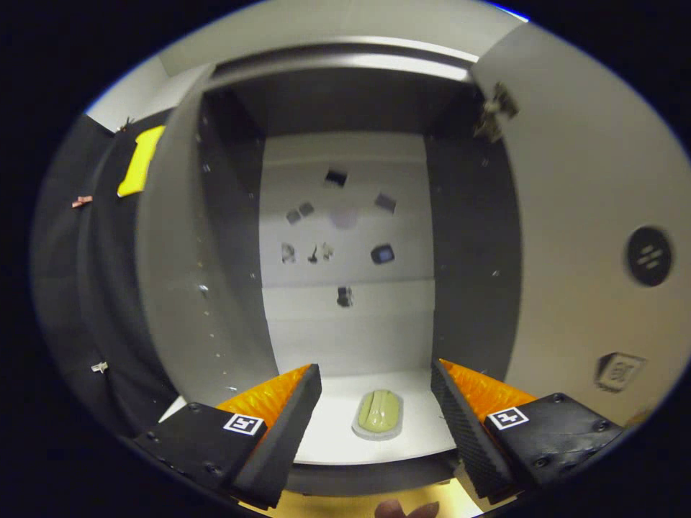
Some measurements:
How far does the cabinet @ (348,216) lie from the point of view of this shot? Reply in plain English. Answer: I'd estimate 45.1 centimeters.
In this picture, how far from the camera is the spot at pixel (298,246)? Reply in plain English. Answer: Depth: 44.8 centimeters.
How much distance separates the camera from the spot at pixel (432,320)? Reply in plain English. Answer: It's roughly 44.6 centimeters from the lens.
Report the depth value at the spot at pixel (389,278). Reply in plain English. Answer: It's 45.1 centimeters away.
Please tell me whether the spot at pixel (422,363) or the spot at pixel (198,223) is farther from the camera. Reply in plain English. Answer: It would be the spot at pixel (422,363).
Range to the spot at pixel (238,223)? Reply in plain English. Answer: The depth is 35.0 centimeters.
the camera and the spot at pixel (194,292) more than 10 centimeters apart? Answer: yes
